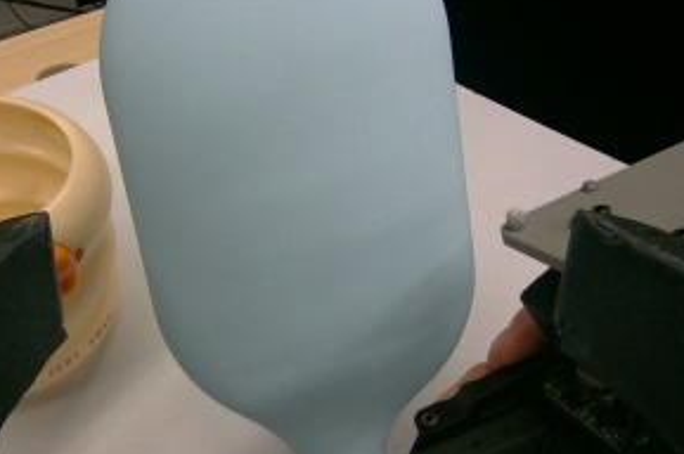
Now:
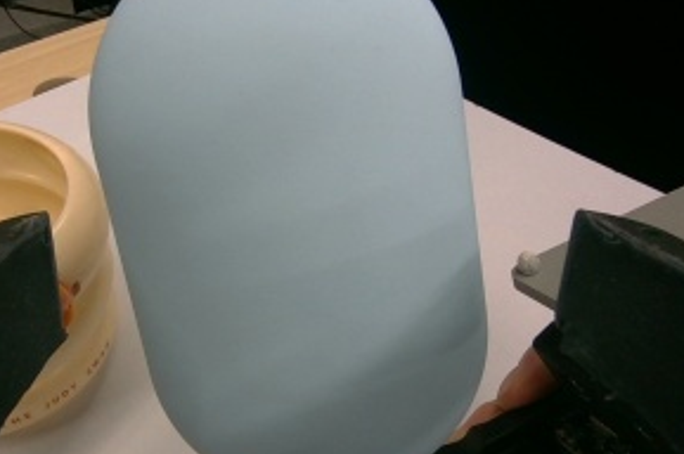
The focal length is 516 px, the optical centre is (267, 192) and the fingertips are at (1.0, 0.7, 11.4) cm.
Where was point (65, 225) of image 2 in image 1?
[67, 196]
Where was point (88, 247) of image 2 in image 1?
[91, 216]
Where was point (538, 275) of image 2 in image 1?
[526, 229]
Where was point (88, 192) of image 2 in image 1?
[92, 164]
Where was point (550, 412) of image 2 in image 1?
[538, 368]
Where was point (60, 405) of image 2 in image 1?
[63, 373]
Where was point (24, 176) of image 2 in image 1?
[30, 151]
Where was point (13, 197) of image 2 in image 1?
[18, 172]
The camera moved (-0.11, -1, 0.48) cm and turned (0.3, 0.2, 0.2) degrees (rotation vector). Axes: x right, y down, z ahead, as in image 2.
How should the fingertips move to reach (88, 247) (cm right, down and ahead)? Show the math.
Same point in image 1: (91, 216)
Lens distortion: small
Without the rotation = (91, 216) rotated by (-0.3, -0.2, -0.2) degrees = (89, 219)
Disparity in y = 219 - 247 = -28 px
Pixels from centre = 219 - 192 = 27 px
Depth = (focal length * move down - pixels from centre * move ahead) / disparity = (516 * (-1) - 27 * 0.48) / (-28) = (-516 - 12.96) / (-28) = -528.96 / (-28) = 18.9 cm
Right of the camera = (x - centre x) * depth / focal length = (88 - 267) * 18.9 / 516 = -6.6 cm
Down from the camera = (y - centre y) * depth / focal length = (247 - 192) * 18.9 / 516 = 2.0 cm
From the fingertips = (right, down, depth) - fingertips = (-6.6, 2.0, 18.9) - (1.0, 0.7, 11.4) = (-7.6, 1.3, 7.5) cm
Is that point where the fingertips would close? no
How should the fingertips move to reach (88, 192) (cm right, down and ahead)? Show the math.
Same point in image 1: (92, 164)
Lens distortion: small
Without the rotation = (92, 164) rotated by (-0.3, -0.2, -0.2) degrees = (90, 167)
Disparity in y = 167 - 192 = -25 px
Pixels from centre = 167 - 192 = -25 px
Depth = (focal length * move down - pixels from centre * move ahead) / disparity = (516 * (-1) - (-25) * 0.48) / (-25) = (-516 - (-12)) / (-25) = -504 / (-25) = 20.2 cm
Right of the camera = (x - centre x) * depth / focal length = (88 - 267) * 20.2 / 516 = -7.0 cm
Down from the camera = (y - centre y) * depth / focal length = (192 - 192) * 20.2 / 516 = 0.0 cm
From the fingertips = (right, down, depth) - fingertips = (-7.0, 0.0, 20.2) - (1.0, 0.7, 11.4) = (-8.0, -0.7, 8.8) cm
Is that point where the fingertips would close? no
